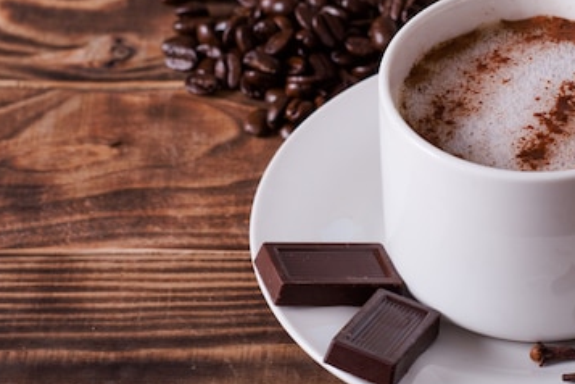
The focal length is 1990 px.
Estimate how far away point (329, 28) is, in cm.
63.2
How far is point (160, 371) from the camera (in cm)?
53.8
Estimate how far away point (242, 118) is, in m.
0.620
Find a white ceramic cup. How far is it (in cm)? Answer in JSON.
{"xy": [569, 212], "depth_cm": 47.8}
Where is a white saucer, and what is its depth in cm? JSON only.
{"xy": [501, 378], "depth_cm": 49.5}
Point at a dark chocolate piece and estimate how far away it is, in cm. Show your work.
Position in the image: (326, 273)
Endpoints: (260, 271), (401, 278)
Size in the image = √((401 − 260)² + (278 − 271)²) = 141 px
True size ≈ 3.6 cm
Depth = focal length × true size / size in the image = 1990 × 3.6 / 141 = 50.8 cm
